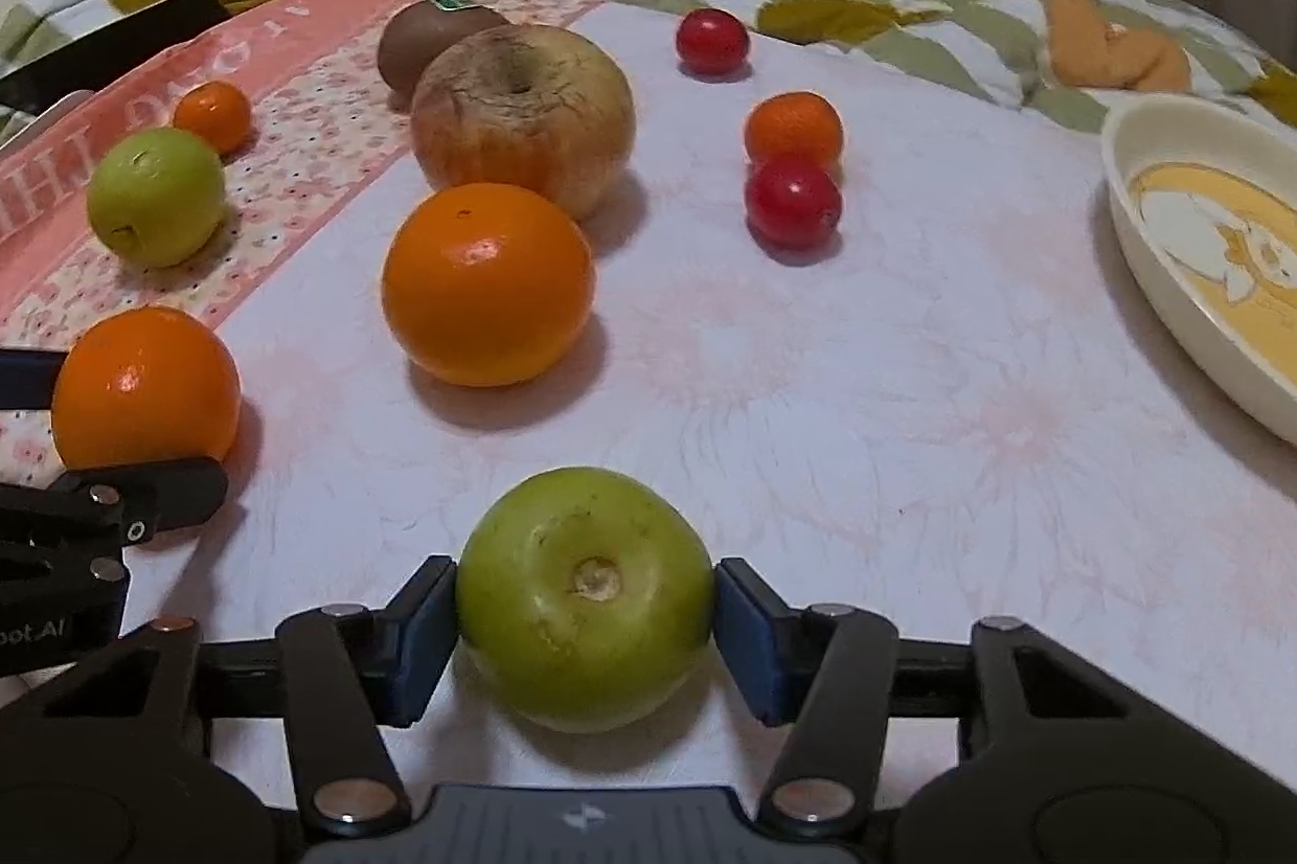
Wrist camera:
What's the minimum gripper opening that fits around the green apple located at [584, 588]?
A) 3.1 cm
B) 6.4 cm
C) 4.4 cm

C) 4.4 cm

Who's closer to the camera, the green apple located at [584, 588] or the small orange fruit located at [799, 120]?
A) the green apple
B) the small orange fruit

A) the green apple

